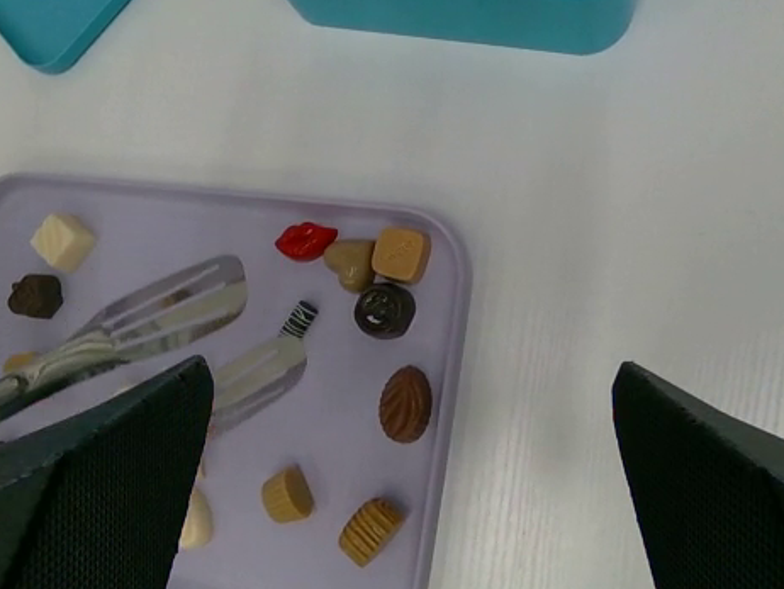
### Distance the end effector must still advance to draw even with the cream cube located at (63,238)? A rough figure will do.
7 inches.

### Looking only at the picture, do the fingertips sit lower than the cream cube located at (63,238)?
Yes.

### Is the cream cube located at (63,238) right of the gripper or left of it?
Left.

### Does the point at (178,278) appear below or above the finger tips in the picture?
Above.

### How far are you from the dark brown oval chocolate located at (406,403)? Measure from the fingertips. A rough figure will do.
6 inches.

